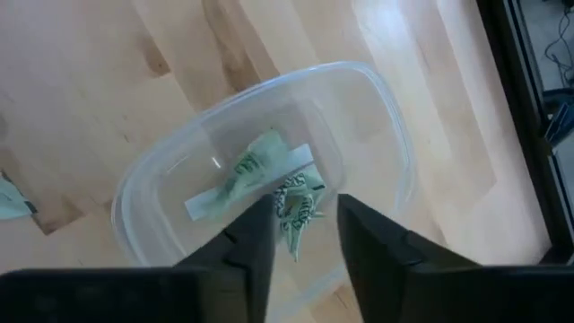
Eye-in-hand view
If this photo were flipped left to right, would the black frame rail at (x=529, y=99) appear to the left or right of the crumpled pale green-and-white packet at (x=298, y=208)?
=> left
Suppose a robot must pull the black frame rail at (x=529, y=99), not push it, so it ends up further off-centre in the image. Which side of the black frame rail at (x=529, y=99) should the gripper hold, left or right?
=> right
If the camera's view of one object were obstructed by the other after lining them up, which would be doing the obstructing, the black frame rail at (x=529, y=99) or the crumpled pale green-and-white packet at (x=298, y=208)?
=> the crumpled pale green-and-white packet
